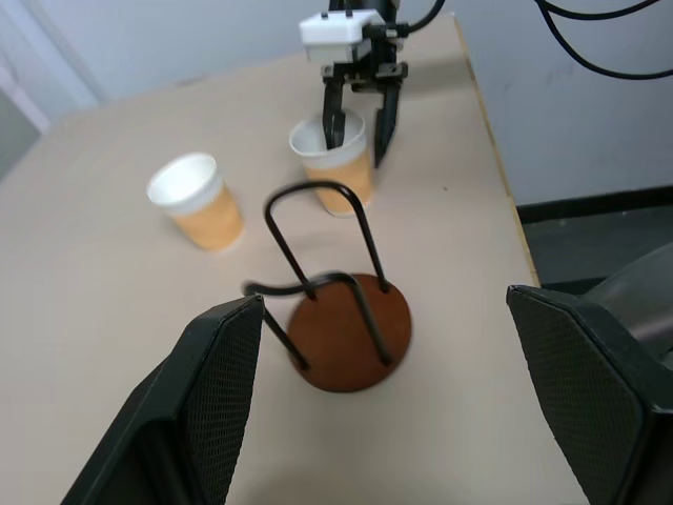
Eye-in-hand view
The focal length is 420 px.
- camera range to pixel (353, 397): 29.6 centimeters
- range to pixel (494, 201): 36.8 centimeters
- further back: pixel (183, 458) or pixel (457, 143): pixel (457, 143)
